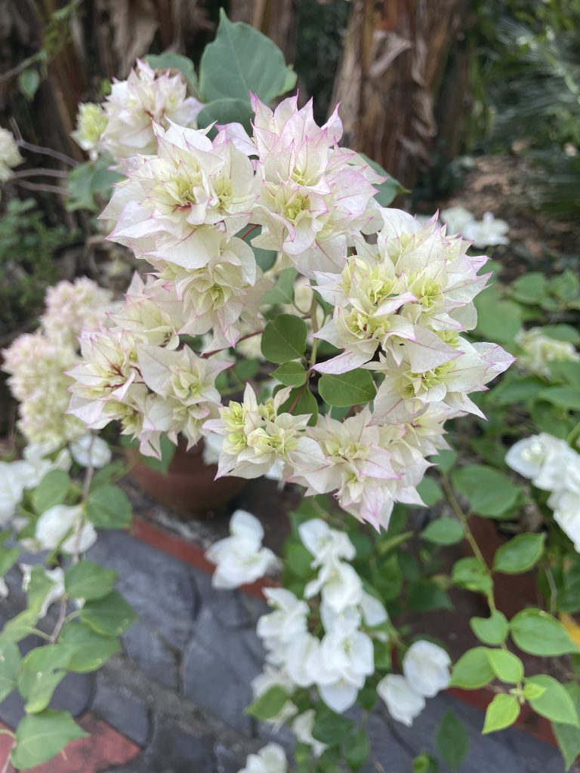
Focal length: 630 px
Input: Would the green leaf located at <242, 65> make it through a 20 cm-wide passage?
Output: yep
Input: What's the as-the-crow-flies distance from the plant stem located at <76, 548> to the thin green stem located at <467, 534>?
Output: 45.2 cm
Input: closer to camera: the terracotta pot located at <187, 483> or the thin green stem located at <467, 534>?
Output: It's the thin green stem.
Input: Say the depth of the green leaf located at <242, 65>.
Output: I'd say 56.9 cm.
